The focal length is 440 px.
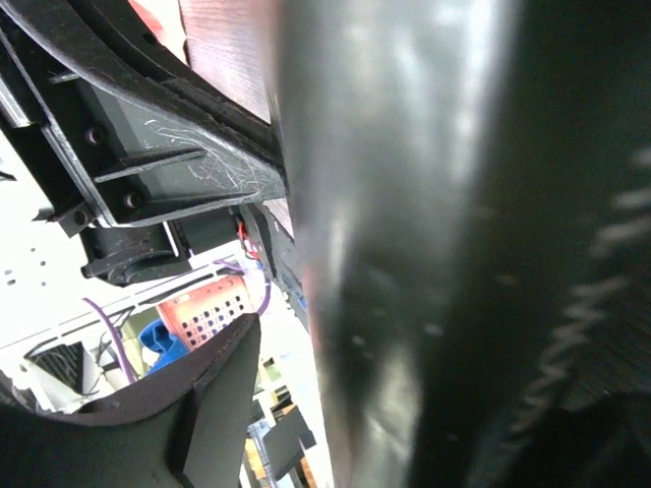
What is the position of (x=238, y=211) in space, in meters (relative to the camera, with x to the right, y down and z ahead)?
(-0.090, -0.033, 0.457)

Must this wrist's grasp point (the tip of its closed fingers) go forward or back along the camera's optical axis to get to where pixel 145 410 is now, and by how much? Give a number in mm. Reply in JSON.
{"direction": "back", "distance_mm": 56}

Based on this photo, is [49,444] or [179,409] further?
[179,409]

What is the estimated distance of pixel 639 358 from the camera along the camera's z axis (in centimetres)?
7.8

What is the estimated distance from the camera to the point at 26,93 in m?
0.158

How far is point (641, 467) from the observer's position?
6.0 centimetres

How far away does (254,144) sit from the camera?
0.167m

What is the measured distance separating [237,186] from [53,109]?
0.071 metres

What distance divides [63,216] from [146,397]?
115 millimetres

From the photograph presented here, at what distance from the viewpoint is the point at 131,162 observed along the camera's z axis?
0.178 meters

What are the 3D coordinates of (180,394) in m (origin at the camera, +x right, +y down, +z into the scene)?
(-0.033, 0.035, 0.100)

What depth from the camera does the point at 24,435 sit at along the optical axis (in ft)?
0.212

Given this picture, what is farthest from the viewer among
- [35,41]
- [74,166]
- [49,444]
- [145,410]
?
[74,166]

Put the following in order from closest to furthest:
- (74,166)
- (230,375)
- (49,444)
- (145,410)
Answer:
(49,444) → (145,410) → (230,375) → (74,166)

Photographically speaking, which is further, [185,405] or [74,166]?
[74,166]

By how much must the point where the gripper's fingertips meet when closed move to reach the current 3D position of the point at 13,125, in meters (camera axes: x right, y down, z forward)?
(-0.117, -0.065, 0.018)

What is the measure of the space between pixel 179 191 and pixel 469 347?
14.4cm

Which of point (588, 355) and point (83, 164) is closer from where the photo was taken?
point (588, 355)

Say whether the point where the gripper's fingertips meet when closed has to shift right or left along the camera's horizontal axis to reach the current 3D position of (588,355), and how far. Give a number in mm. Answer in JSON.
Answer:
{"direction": "right", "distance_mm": 53}

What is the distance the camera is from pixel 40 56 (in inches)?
6.12

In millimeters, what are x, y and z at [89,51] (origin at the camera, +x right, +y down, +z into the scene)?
(-78, -64, 146)

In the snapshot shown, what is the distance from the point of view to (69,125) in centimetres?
16.6

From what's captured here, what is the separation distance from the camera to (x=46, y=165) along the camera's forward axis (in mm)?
176

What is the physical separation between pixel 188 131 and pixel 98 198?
0.051 metres

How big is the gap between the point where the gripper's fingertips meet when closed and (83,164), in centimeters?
10.8

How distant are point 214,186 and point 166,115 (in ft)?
0.112
